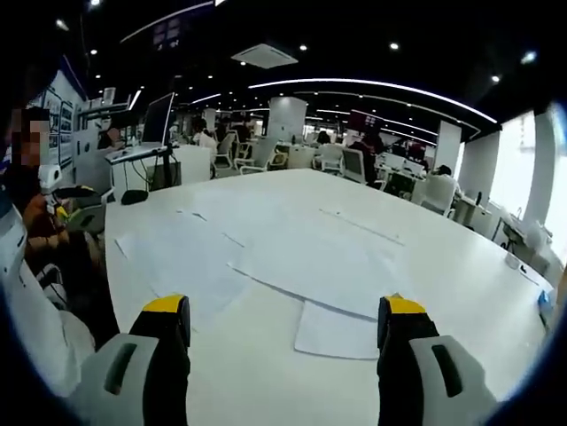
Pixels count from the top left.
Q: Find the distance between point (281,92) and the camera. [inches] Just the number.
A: 184.0
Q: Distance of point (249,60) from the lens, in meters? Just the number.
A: 2.650
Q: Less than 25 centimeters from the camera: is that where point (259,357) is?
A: Yes.
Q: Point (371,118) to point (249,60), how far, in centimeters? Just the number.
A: 253.4
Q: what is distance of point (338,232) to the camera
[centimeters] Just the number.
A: 45.0
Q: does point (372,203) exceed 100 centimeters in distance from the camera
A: No.
